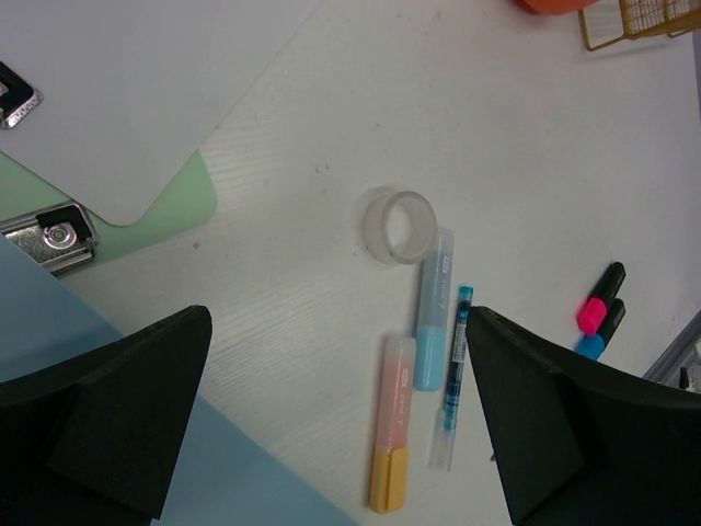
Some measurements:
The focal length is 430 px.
<question>in the frame, does the blue pen at (444, 441) sit left or right of the blue highlighter at (593, 345)?
(1) right (2) left</question>
<answer>(2) left</answer>
<question>The blue highlighter at (593, 345) is the goal: which vertical direction on screen gets the blue pen at (444, 441) there?
(1) up (2) down</question>
<answer>(1) up</answer>
